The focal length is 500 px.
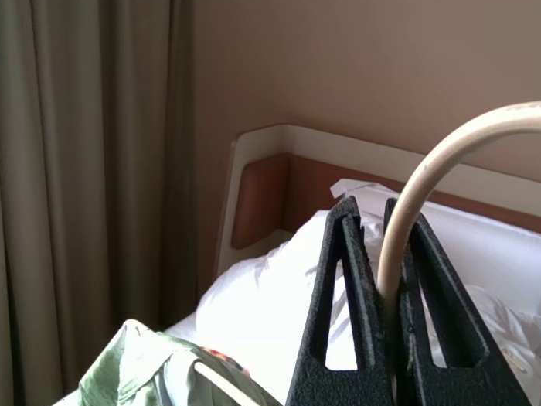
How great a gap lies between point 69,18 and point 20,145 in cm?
45.1

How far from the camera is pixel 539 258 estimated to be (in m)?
1.27

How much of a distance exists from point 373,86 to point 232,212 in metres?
0.63

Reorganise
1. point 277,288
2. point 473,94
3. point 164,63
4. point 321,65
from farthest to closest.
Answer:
point 164,63
point 321,65
point 473,94
point 277,288

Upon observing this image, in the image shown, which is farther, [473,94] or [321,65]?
[321,65]

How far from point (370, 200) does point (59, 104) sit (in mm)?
1099

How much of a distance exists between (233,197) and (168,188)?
24.26 inches

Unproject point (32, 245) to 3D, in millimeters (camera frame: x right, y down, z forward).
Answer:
(-765, 141, 1722)

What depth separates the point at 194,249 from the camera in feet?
7.52

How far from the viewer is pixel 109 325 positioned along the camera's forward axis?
2053 millimetres

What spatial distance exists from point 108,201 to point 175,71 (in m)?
0.58

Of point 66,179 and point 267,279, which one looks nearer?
point 267,279

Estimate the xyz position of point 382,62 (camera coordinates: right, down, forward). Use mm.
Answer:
(372, -466, 1637)

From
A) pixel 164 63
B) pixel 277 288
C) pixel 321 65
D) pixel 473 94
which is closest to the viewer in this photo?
pixel 277 288

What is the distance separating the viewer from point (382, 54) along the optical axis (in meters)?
1.63

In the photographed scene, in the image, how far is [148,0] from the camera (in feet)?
6.42

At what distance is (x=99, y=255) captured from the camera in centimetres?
198.4

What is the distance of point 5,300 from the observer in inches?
67.14

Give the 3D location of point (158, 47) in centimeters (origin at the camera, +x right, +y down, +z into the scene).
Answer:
(-41.8, -58.9, 200.0)

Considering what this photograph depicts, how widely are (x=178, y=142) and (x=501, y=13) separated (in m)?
1.32

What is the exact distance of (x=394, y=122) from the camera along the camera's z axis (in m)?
1.65

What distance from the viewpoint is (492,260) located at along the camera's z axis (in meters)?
1.32
